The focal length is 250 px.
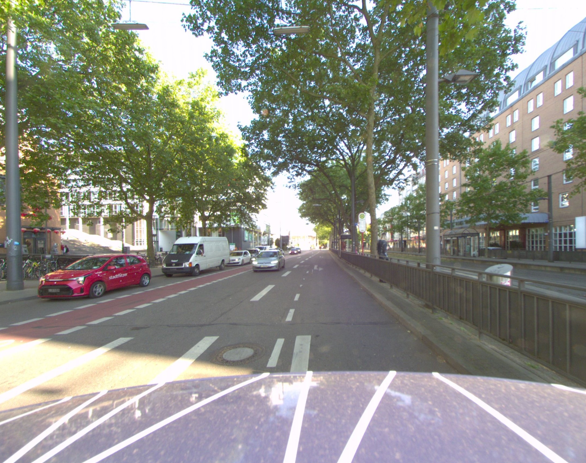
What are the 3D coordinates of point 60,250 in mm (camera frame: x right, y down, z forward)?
(-32515, 2824, 36821)

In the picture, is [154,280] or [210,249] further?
[210,249]

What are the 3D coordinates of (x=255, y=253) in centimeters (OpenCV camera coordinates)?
(-430, 265, 2918)

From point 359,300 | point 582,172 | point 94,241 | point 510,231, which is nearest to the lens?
point 359,300

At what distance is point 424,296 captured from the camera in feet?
16.2

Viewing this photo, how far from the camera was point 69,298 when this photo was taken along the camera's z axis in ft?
26.7

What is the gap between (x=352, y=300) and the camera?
7.19 metres

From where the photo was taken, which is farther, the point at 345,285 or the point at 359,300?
the point at 345,285

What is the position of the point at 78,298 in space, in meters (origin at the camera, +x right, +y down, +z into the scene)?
(-6.79, 2.17, 8.18)

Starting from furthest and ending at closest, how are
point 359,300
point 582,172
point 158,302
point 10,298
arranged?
1. point 582,172
2. point 10,298
3. point 158,302
4. point 359,300

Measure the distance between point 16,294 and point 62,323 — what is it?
5.93m

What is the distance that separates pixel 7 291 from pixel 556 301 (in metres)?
16.2

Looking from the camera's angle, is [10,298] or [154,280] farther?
[154,280]

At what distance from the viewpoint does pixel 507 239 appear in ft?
119

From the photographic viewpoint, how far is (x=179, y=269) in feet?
47.2

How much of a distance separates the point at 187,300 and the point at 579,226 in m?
39.5

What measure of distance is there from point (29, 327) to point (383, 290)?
30.7 feet

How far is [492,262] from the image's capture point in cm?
1811

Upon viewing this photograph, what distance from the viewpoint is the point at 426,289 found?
4.85 meters

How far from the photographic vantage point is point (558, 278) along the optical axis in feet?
36.3

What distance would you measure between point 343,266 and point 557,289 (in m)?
11.6

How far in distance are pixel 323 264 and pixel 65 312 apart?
706 inches

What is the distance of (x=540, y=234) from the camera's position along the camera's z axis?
3242 cm
